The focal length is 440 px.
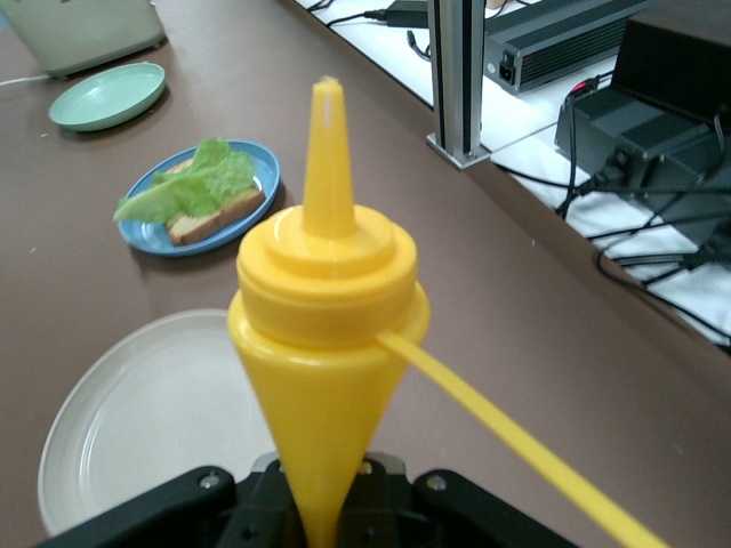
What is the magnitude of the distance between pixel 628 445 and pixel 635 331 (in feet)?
0.309

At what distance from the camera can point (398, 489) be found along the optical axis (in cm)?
11.3

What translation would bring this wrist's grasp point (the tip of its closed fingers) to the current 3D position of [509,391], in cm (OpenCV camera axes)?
(11.9, 2.8, 17.2)

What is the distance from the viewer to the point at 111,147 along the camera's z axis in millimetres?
679

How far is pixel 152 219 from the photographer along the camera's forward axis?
0.478 metres

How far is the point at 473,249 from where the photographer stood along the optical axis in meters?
0.429

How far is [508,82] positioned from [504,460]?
1.632 ft

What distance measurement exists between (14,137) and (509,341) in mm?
882

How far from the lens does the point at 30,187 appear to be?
646mm

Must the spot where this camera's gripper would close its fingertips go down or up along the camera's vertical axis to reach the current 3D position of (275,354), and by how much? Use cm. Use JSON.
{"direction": "up", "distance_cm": 4.4}

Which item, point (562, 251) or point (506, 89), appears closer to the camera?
point (562, 251)

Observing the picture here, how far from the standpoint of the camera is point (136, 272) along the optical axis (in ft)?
1.606

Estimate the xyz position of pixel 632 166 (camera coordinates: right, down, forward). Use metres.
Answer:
(0.252, -0.105, 0.419)

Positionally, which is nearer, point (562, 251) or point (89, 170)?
point (562, 251)

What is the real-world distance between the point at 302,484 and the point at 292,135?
57.0 centimetres

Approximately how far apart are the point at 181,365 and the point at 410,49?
0.615m

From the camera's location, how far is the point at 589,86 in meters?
0.530

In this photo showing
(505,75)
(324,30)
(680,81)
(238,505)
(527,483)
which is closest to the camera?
(238,505)

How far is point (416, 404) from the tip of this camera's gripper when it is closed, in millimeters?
188

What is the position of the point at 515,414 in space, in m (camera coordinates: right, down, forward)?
(0.108, 0.102, 0.323)

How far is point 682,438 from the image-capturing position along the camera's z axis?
0.965 feet

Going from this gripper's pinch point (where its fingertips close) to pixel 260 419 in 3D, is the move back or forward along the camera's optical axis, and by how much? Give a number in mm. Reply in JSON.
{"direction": "forward", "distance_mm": 186}

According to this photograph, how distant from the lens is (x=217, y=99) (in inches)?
28.30

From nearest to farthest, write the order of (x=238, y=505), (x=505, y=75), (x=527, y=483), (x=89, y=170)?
1. (x=238, y=505)
2. (x=527, y=483)
3. (x=505, y=75)
4. (x=89, y=170)

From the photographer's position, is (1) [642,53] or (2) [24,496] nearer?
(2) [24,496]

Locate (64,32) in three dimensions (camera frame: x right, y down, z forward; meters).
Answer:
(-0.571, -0.458, 0.823)

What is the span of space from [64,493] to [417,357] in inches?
14.39
